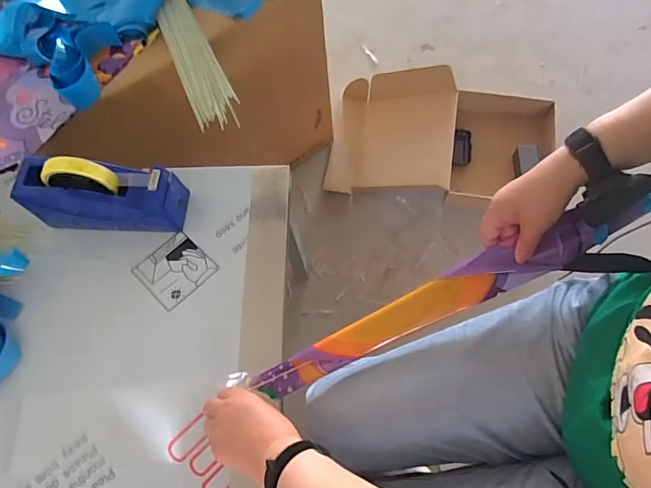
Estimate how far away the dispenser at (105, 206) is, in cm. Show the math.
Endpoints: (11, 189), (187, 205)
Actual size ≈ 24.6 cm
Size in the image = √((187 - 11)² + (205 - 189)²) = 177 px
Focal length ≈ 440 px
Depth = focal length × actual size / size in the image = 440 × 24.6 / 177 = 61.2 cm
